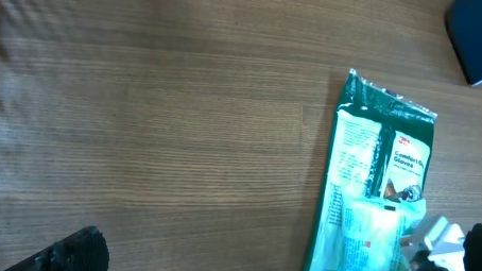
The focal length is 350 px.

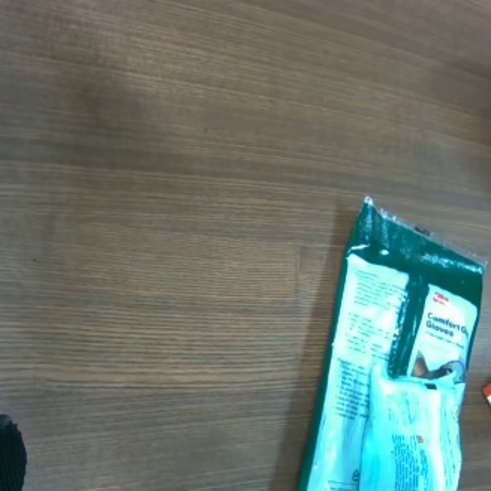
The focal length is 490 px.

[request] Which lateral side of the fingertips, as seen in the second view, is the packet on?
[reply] right
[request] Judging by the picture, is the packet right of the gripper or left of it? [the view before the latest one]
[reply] right
